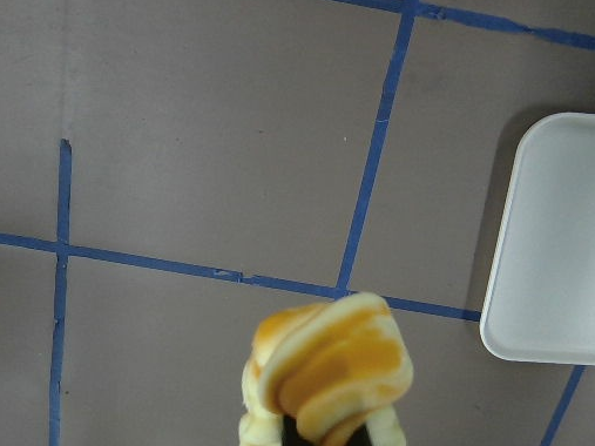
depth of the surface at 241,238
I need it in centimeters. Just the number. 46.4
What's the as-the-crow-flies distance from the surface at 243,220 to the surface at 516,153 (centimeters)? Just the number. 22.5
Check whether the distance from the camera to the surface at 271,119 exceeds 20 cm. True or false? true
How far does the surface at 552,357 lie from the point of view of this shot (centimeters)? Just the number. 49.9
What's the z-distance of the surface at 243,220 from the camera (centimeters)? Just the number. 45.9
